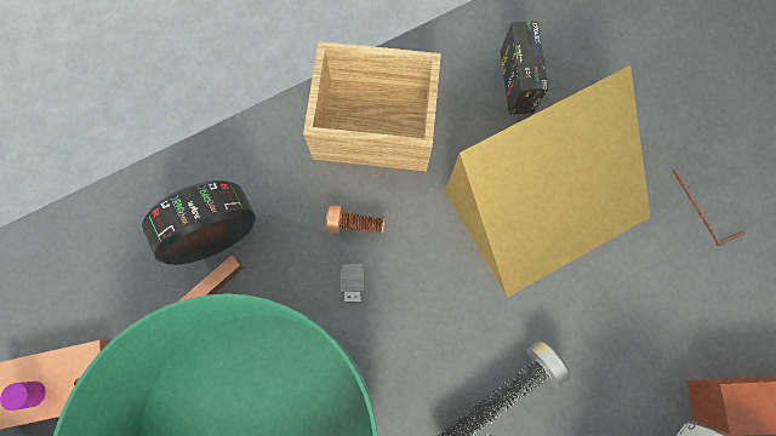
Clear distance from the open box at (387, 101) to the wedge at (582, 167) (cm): 2.6
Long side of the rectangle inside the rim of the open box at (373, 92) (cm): 9.5
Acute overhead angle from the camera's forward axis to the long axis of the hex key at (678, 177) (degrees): 25
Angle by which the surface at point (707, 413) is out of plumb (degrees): 0
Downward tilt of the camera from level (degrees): 76
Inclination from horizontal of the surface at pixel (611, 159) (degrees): 41
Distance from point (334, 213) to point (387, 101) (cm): 12.8
